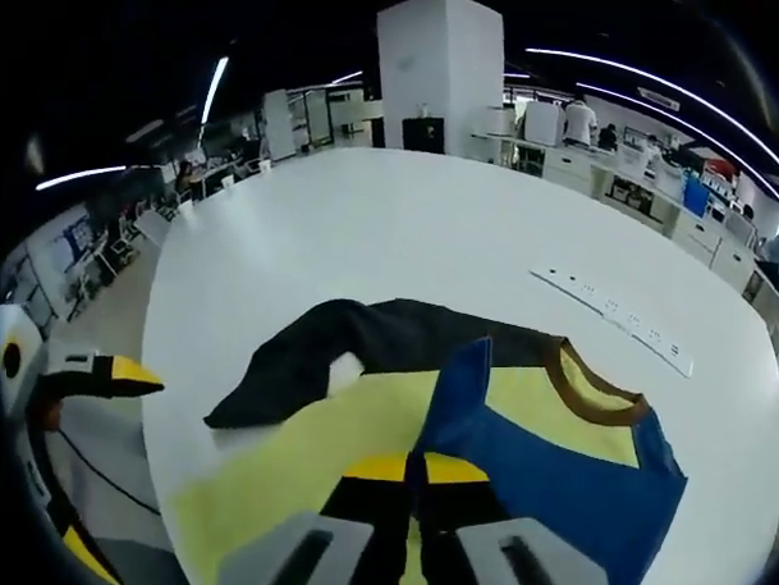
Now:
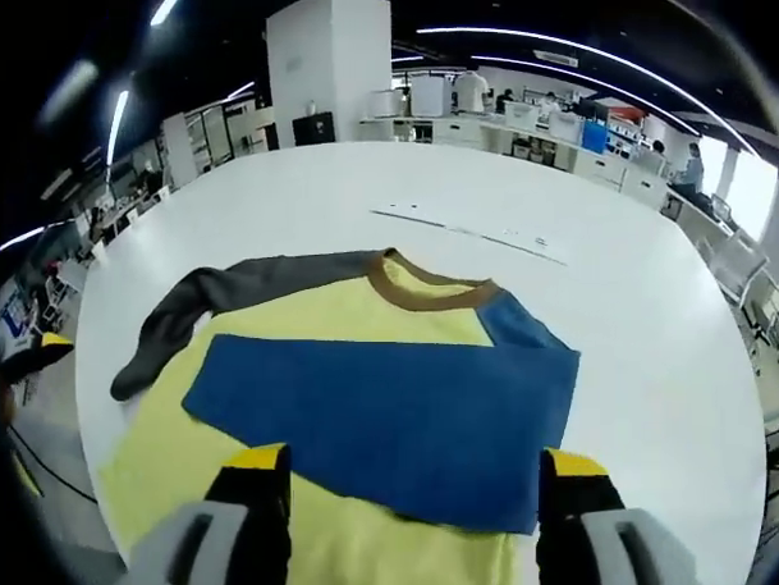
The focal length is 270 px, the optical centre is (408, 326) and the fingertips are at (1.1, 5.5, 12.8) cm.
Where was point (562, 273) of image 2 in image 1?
[684, 387]
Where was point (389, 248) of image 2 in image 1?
[563, 338]
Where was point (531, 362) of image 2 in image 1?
[659, 486]
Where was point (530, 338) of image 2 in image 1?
[661, 462]
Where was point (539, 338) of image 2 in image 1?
[666, 462]
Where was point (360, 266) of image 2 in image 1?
[538, 354]
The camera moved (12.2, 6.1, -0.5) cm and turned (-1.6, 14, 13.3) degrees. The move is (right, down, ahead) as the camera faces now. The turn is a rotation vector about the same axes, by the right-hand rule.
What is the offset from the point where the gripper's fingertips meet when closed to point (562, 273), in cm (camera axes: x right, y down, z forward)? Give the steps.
Same point in image 1: (684, 387)
Lens distortion: too large to triangulate
Depth ~ 28.5 cm
Right of the camera ~ 18.6 cm
Down from the camera ~ -6.4 cm
From the fingertips = (right, down, depth) - fingertips = (18.6, -6.4, 28.5) - (1.1, 5.5, 12.8) = (17.5, -11.9, 15.7) cm
Between the fingers? no
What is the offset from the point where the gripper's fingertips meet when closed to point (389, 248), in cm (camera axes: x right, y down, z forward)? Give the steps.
Same point in image 1: (563, 338)
Lens distortion: too large to triangulate
Depth ~ 29.9 cm
Right of the camera ~ -2.2 cm
Down from the camera ~ -8.8 cm
From the fingertips = (right, down, depth) - fingertips = (-2.2, -8.8, 29.9) - (1.1, 5.5, 12.8) = (-3.3, -14.3, 17.1) cm
Between the fingers? no
